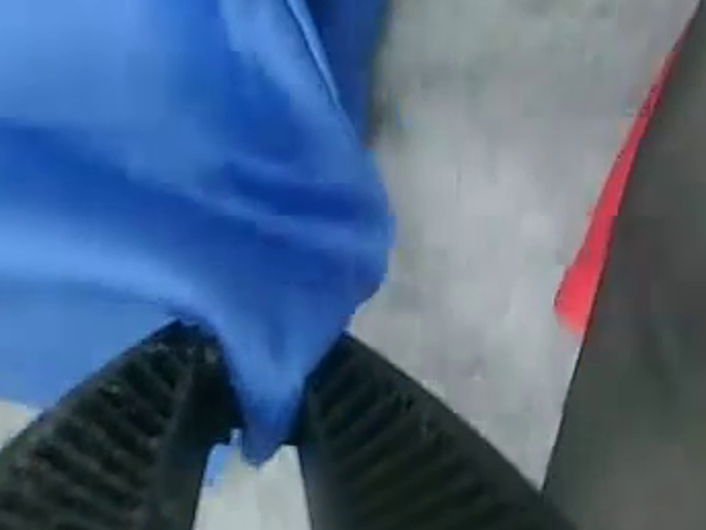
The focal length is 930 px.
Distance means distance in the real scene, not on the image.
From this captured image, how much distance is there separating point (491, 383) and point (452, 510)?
124 millimetres

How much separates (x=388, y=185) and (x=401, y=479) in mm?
106

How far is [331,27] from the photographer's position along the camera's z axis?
17.0 centimetres

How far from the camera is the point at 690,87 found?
150 millimetres

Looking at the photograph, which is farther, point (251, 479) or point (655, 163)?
point (251, 479)

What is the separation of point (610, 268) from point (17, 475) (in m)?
0.10

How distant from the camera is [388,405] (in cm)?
11.5

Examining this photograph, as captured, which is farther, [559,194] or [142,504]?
[559,194]

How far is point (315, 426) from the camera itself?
11.4 centimetres

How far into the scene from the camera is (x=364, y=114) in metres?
0.19

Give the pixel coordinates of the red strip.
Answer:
(587, 274)

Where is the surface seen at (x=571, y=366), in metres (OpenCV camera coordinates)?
(0.050, 0.023, 0.218)

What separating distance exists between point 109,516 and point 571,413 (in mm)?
93

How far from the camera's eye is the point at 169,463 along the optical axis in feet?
0.34

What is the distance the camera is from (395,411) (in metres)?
0.11

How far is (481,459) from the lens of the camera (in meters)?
0.10

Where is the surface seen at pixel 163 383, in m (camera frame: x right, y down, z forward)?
(-0.023, 0.014, 0.115)
